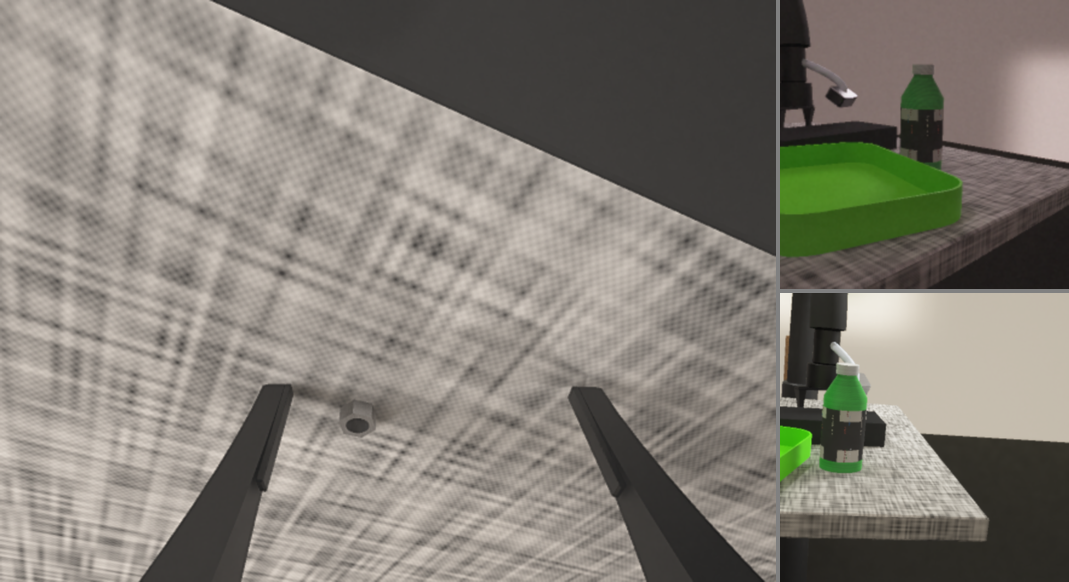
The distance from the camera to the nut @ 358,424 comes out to 11.3 cm.
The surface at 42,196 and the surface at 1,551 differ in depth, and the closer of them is the surface at 42,196.
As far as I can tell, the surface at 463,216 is 8.0 cm from the camera.
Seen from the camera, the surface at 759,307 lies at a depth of 9.3 cm.
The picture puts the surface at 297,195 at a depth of 7.7 cm.
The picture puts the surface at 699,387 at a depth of 10.9 cm.
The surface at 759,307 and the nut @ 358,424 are 10.8 cm apart.
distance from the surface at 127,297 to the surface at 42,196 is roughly 2.6 cm
